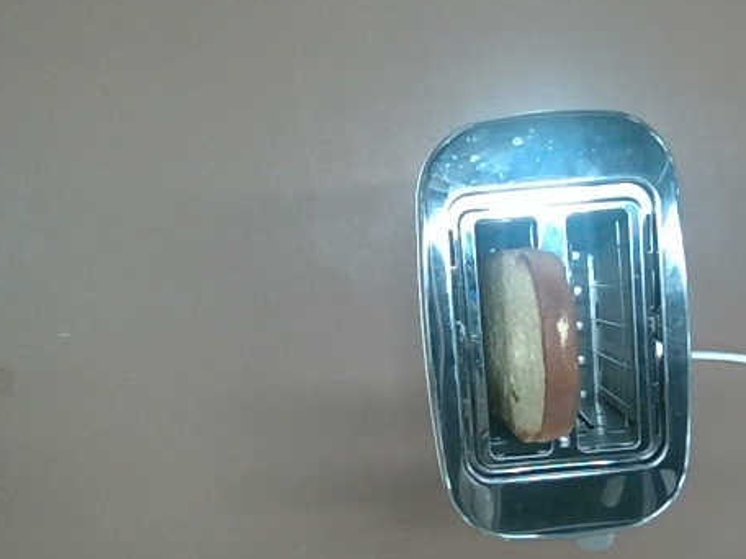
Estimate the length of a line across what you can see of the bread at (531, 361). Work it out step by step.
True size ≈ 10.2 cm
Endpoints: (524, 248), (537, 442)
Size in the image = √((537 − 524)² + (442 − 248)²) = 194 px
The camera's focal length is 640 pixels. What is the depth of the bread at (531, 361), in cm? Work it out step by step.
Distance = focal length × true size / size in the image = 640 × 10.2 / 194 = 33.6 cm
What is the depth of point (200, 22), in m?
0.513
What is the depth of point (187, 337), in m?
0.544
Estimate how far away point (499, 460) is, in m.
0.372
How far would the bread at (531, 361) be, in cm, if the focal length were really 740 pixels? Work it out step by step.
Distance = focal length × true size / size in the image = 740 × 10.2 / 194 = 38.9 cm
